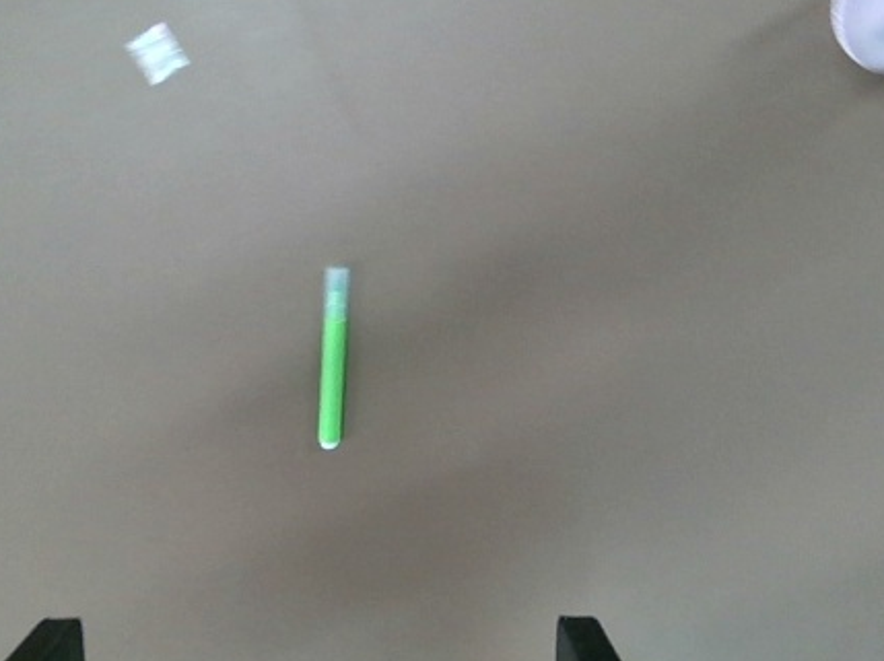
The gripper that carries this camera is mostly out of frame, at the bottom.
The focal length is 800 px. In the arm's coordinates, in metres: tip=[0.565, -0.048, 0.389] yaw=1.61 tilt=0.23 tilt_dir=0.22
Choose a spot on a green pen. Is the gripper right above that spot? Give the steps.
Green pen: pixel (336, 276)
Spot straight below the gripper: (331, 242)
Error right in the image ≈ 0.003 m
Error up in the image ≈ -0.023 m
Image right, in the arm's axes = (cos(yaw), sin(yaw)) = (cos(1.61), sin(1.61)) = (-0.039, 0.999)
Image up, in the arm's axes = (-sin(yaw), cos(yaw)) = (-0.999, -0.039)
Move = error right × image right + error up × image up = 0.003 × (-0.039, 0.999) + (-0.023) × (-0.999, -0.039) = (0.023, 0.004) m
Goal = tip + move = (0.565, -0.048) + (0.023, 0.004) = (0.588, -0.044) m
Length of the move = √(0.023² + 0.004²) = 0.023 m
Lined up (within 0.02 m)? 0.023 ≥ 0.02, so no
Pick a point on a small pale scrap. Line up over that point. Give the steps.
Small pale scrap: pixel (157, 54)
Spot straight below the gripper: (331, 242)
Error right in the image ≈ -0.104 m
Error up in the image ≈ 0.123 m
Image right, in the arm's axes = (cos(yaw), sin(yaw)) = (cos(1.61), sin(1.61)) = (-0.039, 0.999)
Image up, in the arm's axes = (-sin(yaw), cos(yaw)) = (-0.999, -0.039)
Move = error right × image right + error up × image up = -0.104 × (-0.039, 0.999) + 0.123 × (-0.999, -0.039) = (-0.119, -0.109) m
Goal = tip + move = (0.565, -0.048) + (-0.119, -0.109) = (0.446, -0.157) m
Length of the move = √((-0.119)² + (-0.109)²) = 0.161 m
Lined up before moving (within 0.02 m)? 0.161 ≥ 0.02, so no
